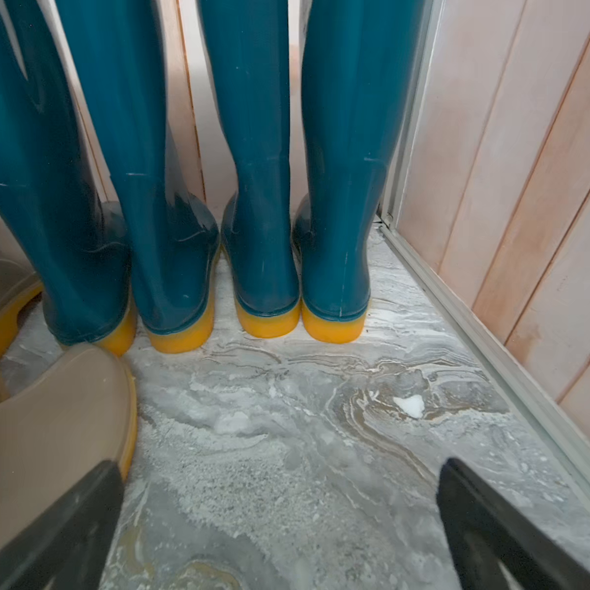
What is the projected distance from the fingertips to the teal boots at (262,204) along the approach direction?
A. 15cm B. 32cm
A
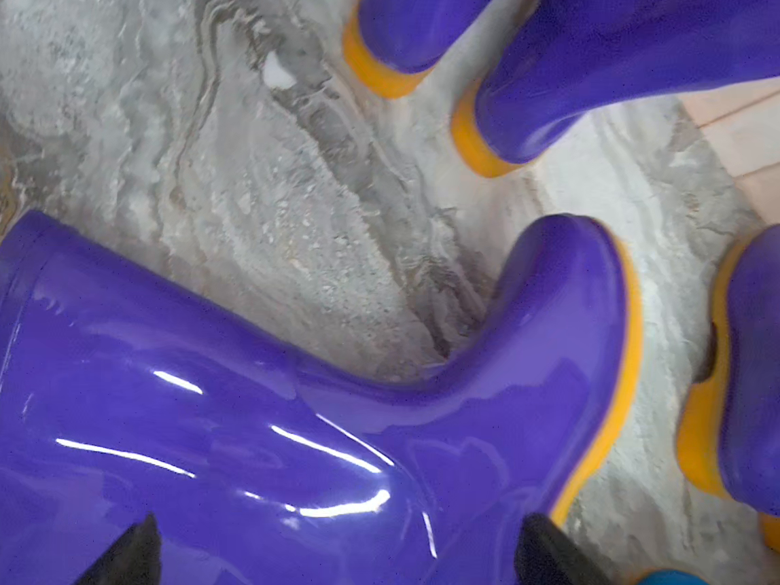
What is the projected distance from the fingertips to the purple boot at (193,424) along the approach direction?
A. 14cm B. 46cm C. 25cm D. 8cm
D
